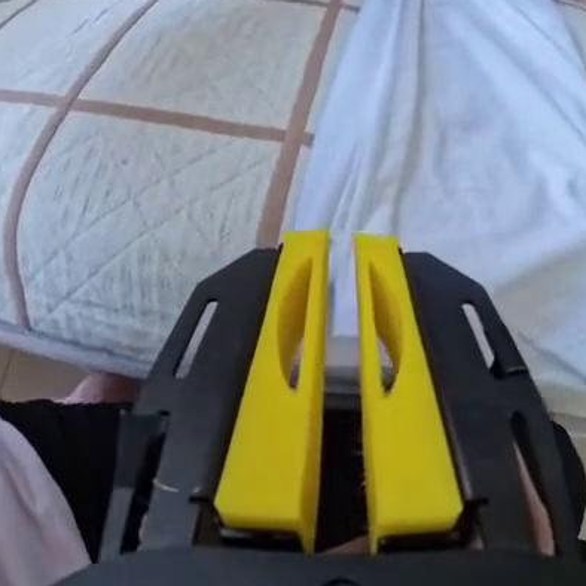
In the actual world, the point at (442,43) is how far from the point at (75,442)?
45.1 cm.
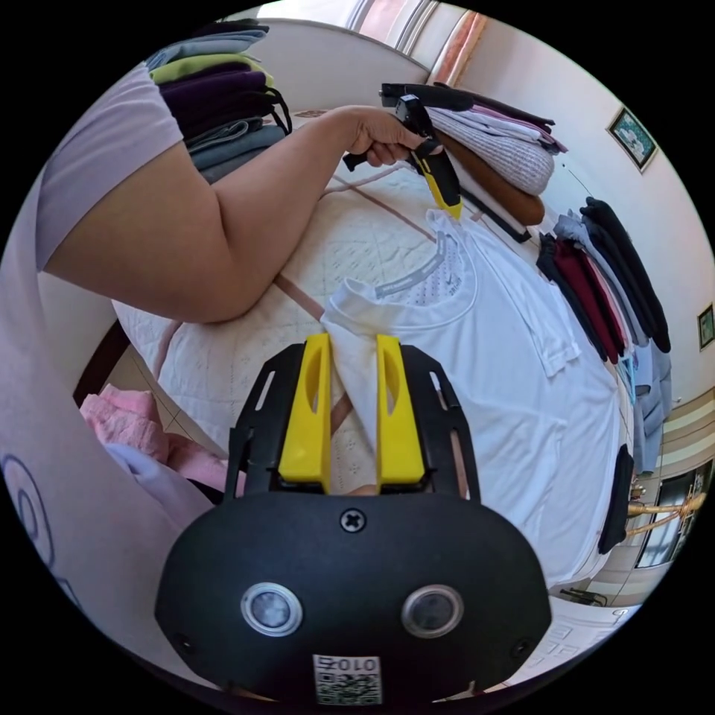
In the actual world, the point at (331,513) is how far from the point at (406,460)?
3.0 cm.
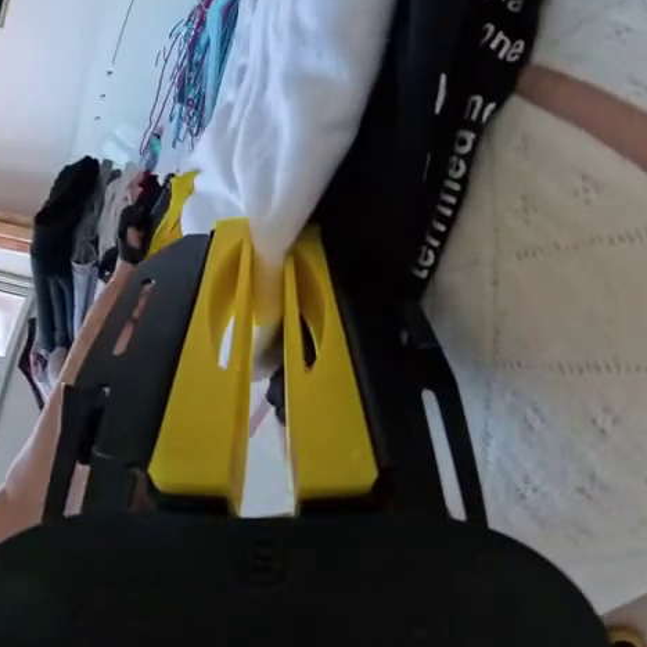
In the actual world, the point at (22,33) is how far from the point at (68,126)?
63.6 cm.
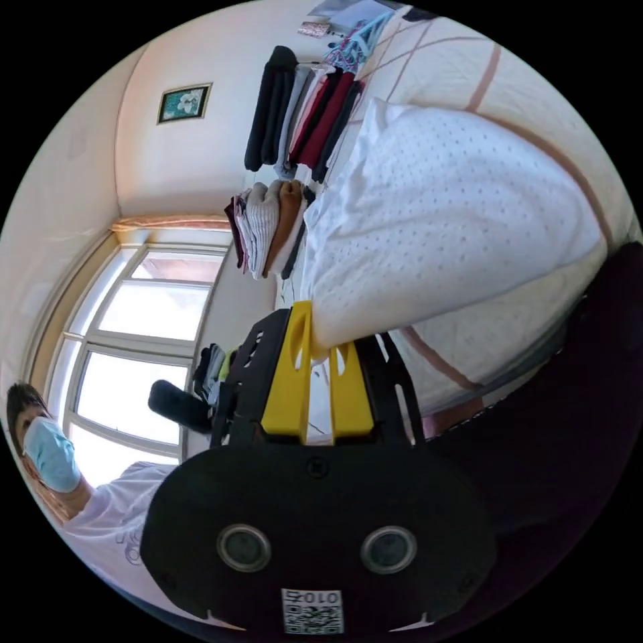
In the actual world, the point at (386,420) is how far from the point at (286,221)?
70.8 cm.
